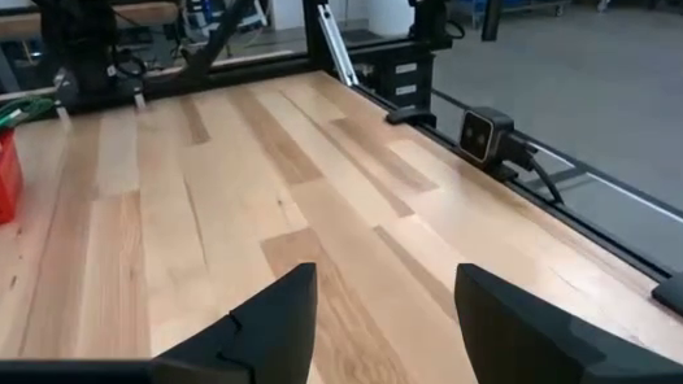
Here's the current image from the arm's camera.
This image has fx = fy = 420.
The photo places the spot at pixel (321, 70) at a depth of 30 inches.
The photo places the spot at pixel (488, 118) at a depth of 16 inches.
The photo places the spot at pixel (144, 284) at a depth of 12 inches.
